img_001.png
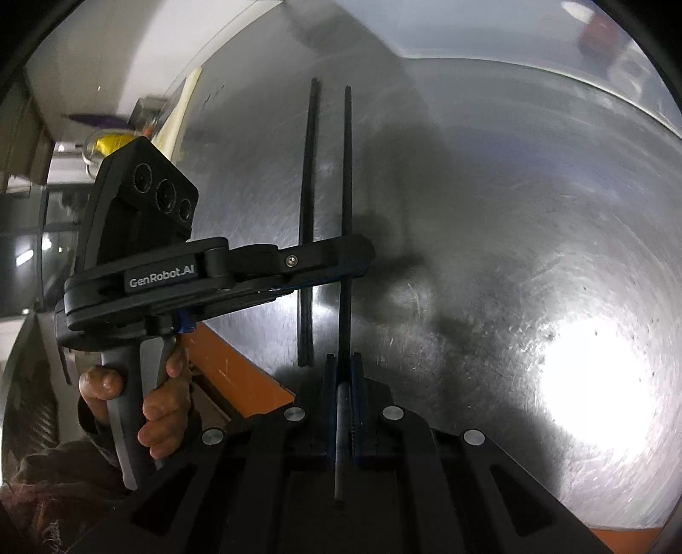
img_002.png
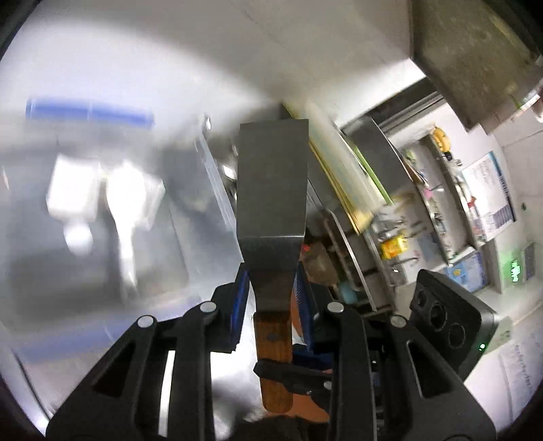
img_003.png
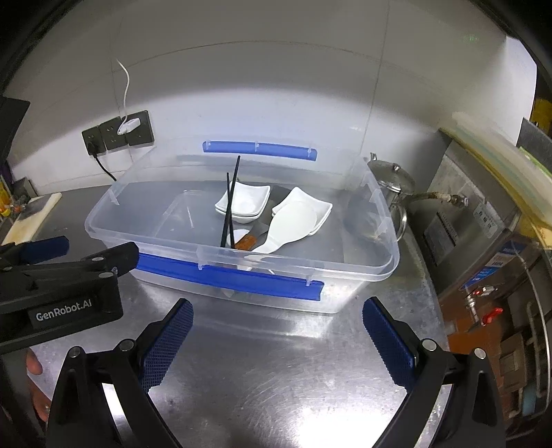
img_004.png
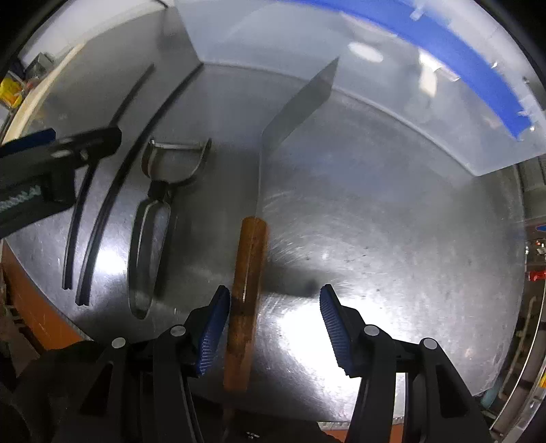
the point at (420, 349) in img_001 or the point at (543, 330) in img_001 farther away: The point at (420, 349) in img_001.
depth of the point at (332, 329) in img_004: 3.4 inches.
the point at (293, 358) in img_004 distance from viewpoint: 4.2 inches.
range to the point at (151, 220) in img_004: 4.0 inches.
